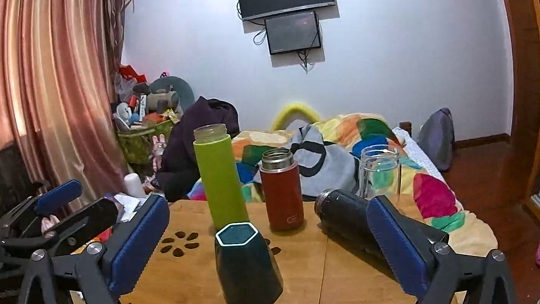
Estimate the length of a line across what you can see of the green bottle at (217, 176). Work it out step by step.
Physical size ≈ 5.9 cm
Edge pixels: (202, 180), (237, 172)
Size in the image = √((237 - 202)² + (180 - 172)²) = 36 px
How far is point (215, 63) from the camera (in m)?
1.92
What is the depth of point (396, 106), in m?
1.67
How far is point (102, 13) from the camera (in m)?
1.69
